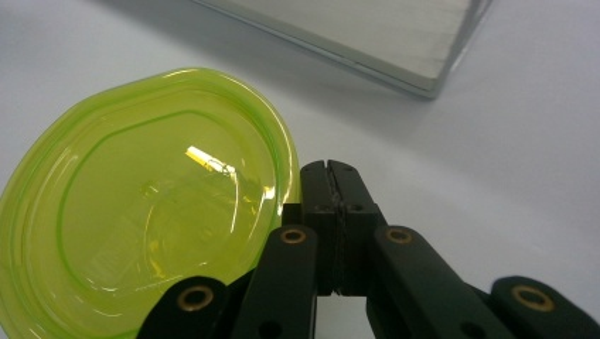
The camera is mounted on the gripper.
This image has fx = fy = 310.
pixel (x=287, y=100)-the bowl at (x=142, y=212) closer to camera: The bowl at (x=142, y=212).
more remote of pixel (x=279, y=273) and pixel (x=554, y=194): Pixel (x=554, y=194).
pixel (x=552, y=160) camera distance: 16.2cm.
